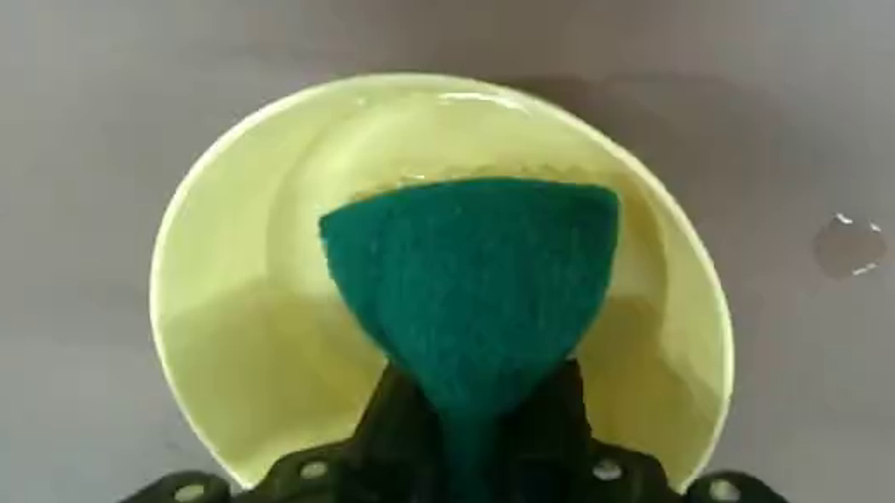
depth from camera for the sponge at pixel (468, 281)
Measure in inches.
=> 5 inches
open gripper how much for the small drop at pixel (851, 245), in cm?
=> 2 centimeters
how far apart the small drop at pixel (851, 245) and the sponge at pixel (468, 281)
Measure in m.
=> 0.10 meters
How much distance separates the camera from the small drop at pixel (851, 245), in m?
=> 0.16 meters
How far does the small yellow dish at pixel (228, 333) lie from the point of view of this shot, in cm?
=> 15 centimeters
